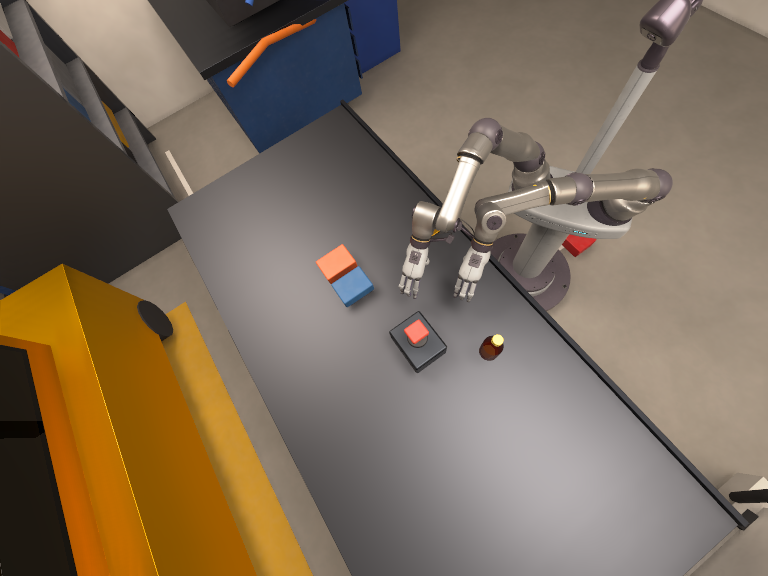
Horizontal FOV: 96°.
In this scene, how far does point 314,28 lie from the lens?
2.193m

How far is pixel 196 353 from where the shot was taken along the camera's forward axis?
222.8 centimetres

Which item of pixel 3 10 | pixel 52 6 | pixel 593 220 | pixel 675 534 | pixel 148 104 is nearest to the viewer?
pixel 675 534

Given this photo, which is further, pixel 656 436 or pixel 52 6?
pixel 52 6

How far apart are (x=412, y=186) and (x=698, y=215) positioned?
77.91 inches

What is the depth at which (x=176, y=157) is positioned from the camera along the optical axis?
2.907 meters

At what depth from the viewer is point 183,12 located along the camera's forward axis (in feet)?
7.259

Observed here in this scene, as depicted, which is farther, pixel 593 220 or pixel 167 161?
pixel 167 161

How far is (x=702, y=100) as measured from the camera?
248.8cm

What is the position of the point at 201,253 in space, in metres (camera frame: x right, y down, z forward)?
(-0.784, -0.148, 1.485)

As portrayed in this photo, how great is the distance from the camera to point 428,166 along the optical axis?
8.404 ft

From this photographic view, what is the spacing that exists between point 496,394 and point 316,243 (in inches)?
35.15

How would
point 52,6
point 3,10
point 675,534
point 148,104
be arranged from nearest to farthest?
point 675,534, point 3,10, point 52,6, point 148,104

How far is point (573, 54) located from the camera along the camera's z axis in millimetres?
2801

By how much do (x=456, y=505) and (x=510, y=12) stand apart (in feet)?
12.539

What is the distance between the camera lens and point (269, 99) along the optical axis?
7.790ft

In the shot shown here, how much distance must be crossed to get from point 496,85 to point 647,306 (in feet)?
6.552

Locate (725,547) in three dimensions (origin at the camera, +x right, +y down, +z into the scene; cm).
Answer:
(139.0, 105.6, 140.7)

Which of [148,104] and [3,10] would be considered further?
[148,104]

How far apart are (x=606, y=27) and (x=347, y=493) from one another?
12.659ft

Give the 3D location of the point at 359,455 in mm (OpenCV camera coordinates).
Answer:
(-79, 542, 1120)

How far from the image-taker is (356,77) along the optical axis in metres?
2.634

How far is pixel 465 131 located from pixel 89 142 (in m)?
2.352
